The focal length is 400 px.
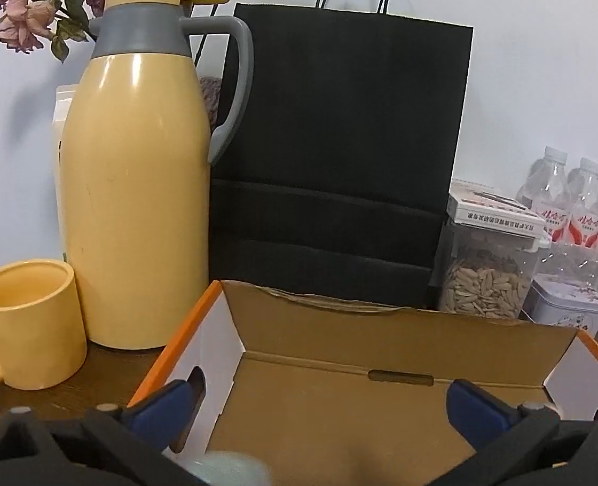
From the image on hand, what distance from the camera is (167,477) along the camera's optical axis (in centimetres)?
6.2

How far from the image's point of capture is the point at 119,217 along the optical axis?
29.2cm

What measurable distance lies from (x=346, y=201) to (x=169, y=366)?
266 millimetres

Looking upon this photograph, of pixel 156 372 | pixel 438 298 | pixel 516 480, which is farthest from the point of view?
pixel 438 298

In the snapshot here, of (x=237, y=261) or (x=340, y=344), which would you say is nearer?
(x=340, y=344)

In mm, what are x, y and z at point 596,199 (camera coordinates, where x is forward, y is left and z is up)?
(442, -412, 73)

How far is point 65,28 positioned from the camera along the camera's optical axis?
34.3 cm

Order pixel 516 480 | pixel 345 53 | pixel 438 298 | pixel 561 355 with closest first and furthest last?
1. pixel 516 480
2. pixel 561 355
3. pixel 345 53
4. pixel 438 298

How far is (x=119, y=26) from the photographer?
0.268 m

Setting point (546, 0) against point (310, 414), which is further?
point (546, 0)

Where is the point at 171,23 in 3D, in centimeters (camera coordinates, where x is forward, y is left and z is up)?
(28.1, 10.6, 18.2)

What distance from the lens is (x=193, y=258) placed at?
34.7cm

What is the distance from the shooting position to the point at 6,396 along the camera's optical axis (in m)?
0.241

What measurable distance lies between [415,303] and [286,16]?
1.140 ft

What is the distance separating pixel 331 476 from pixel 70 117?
33.6 centimetres

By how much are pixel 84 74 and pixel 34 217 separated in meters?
0.455

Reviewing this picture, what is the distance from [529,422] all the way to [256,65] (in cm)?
40.9

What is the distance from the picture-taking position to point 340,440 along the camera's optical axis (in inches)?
10.02

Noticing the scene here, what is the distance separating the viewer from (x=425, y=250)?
41.5cm

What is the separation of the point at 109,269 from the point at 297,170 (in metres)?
0.218

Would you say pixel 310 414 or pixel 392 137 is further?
pixel 392 137

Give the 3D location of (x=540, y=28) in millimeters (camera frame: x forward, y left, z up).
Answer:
(416, -321, 306)

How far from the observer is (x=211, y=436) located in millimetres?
245
